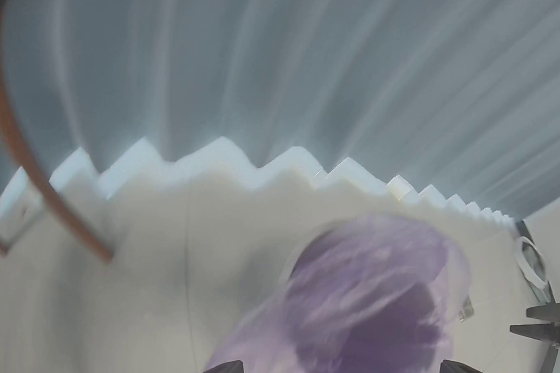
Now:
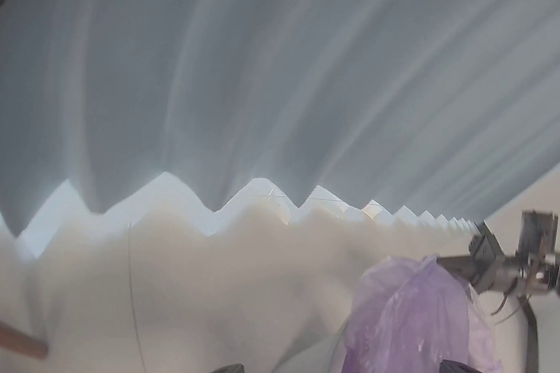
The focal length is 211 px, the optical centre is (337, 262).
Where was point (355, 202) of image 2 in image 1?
[380, 176]
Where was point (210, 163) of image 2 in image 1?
[256, 132]
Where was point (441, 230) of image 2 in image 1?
[471, 219]
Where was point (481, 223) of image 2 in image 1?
[520, 221]
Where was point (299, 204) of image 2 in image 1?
[328, 172]
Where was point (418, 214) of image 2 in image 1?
[447, 197]
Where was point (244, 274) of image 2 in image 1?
[273, 218]
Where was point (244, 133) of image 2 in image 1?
[282, 111]
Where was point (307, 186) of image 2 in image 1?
[334, 157]
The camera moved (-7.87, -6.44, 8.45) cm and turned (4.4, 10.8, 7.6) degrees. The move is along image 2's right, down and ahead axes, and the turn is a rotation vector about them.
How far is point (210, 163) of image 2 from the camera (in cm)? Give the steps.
Same point in image 1: (256, 132)
Lens distortion: too large to triangulate
Depth ≈ 30.6 cm
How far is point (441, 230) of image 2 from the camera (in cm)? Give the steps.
Same point in image 1: (471, 219)
Lens distortion: too large to triangulate
Depth ≈ 110.2 cm
